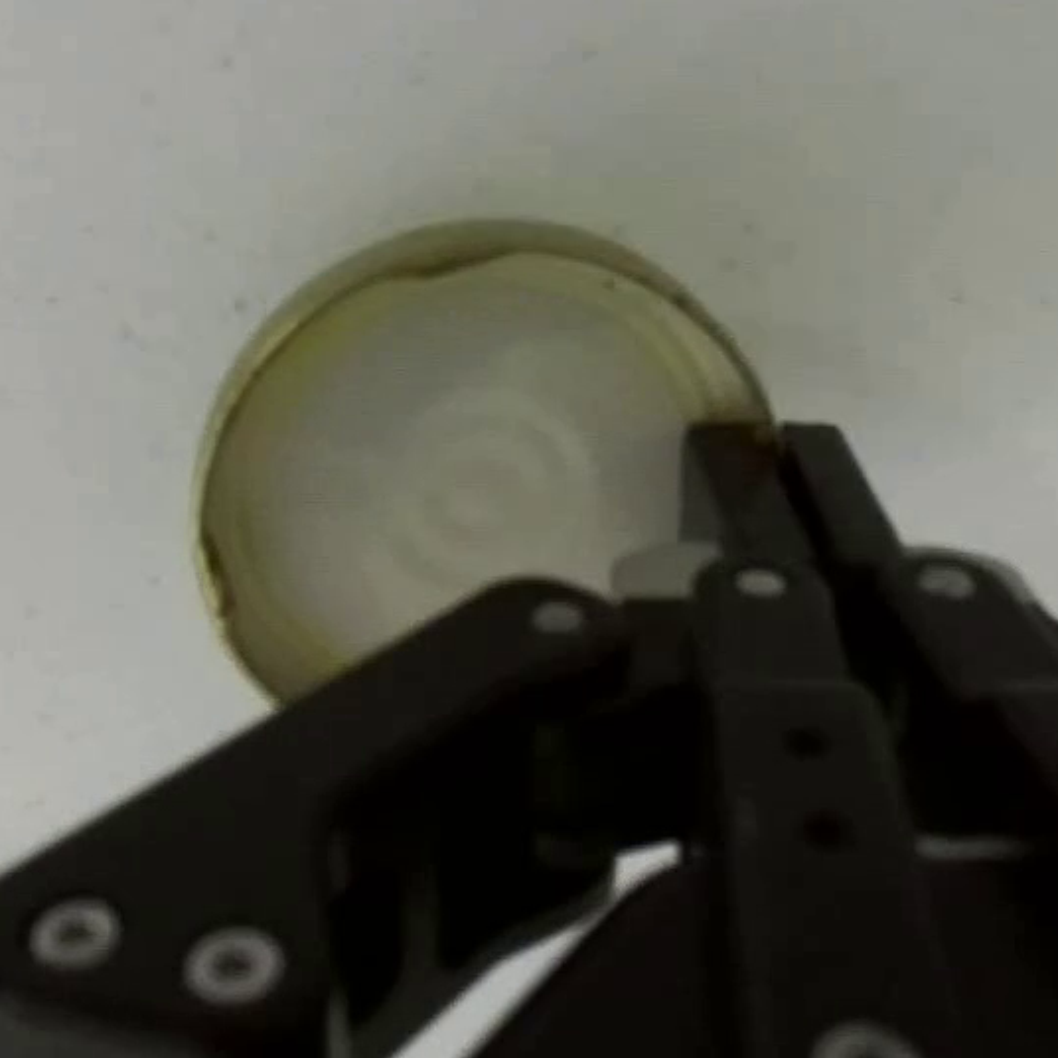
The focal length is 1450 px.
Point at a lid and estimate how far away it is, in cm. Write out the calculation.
Pixel: (421, 453)
Endpoints: (196, 518), (730, 336)
Span in the image = sqrt((730 - 196)^2 + (518 - 336)^2) = 564 px
Actual span ≈ 6.3 cm
Distance from the camera = focal length * actual span / span in the image = 1450 * 6.3 / 564 = 16.2 cm
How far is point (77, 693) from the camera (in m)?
0.200
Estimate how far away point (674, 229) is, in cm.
17.7
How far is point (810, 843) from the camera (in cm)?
8.7
